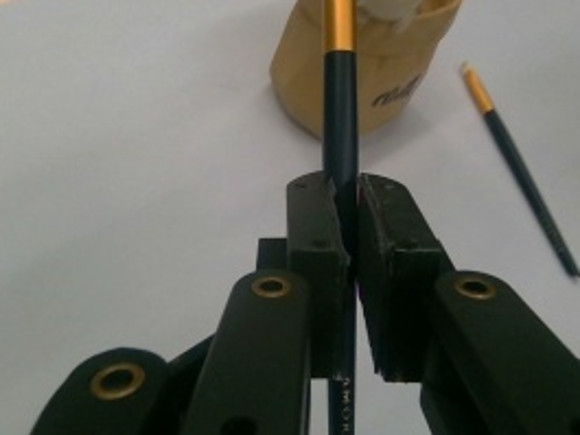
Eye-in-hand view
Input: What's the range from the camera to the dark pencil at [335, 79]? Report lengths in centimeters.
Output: about 9.3 centimeters
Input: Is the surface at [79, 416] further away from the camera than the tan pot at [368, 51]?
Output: no
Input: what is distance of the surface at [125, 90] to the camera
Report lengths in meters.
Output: about 0.251 meters
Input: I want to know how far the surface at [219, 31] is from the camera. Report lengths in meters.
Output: about 0.286 meters
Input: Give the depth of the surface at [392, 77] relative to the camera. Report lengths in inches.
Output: about 8.8 inches
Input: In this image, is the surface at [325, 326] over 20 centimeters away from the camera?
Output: no
